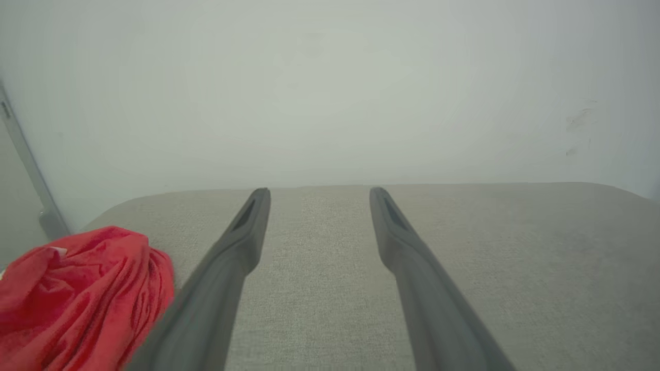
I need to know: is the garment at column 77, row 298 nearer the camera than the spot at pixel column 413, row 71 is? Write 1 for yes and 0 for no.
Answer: 1
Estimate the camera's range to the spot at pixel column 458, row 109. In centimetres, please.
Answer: around 63.0 cm
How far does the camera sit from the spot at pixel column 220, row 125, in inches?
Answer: around 23.5 in
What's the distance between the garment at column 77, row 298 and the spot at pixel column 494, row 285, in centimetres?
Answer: around 38.9 cm
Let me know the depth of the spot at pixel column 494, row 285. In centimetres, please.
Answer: around 27.2 cm
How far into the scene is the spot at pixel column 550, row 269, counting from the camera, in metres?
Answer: around 0.291 m
